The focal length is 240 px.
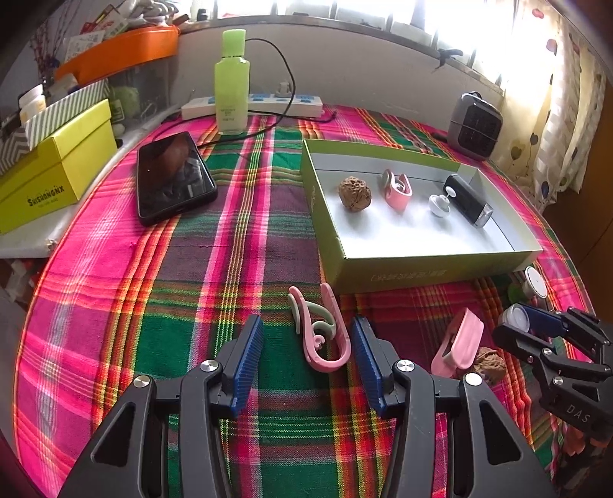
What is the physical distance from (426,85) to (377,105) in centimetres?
16.4

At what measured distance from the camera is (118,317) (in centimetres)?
11.4

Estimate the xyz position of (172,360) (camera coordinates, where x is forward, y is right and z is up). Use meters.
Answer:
(0.106, -0.074, -0.055)

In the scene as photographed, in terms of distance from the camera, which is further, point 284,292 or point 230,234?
point 230,234

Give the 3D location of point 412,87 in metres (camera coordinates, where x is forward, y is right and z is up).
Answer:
(0.454, 0.282, 0.457)

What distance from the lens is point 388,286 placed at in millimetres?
143

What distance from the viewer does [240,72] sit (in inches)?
8.66

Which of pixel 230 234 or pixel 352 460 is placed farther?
pixel 230 234

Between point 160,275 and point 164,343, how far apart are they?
4.9cm

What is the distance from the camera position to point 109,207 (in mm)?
176

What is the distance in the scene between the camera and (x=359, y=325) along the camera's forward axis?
4.14 inches

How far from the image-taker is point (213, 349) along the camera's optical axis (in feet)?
0.38

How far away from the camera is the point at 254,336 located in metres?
0.10

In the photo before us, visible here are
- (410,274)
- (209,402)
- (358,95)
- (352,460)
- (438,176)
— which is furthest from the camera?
(358,95)

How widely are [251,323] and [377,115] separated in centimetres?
49.9

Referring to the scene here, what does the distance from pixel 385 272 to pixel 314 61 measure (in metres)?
0.56

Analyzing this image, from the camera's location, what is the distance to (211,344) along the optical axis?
116 mm
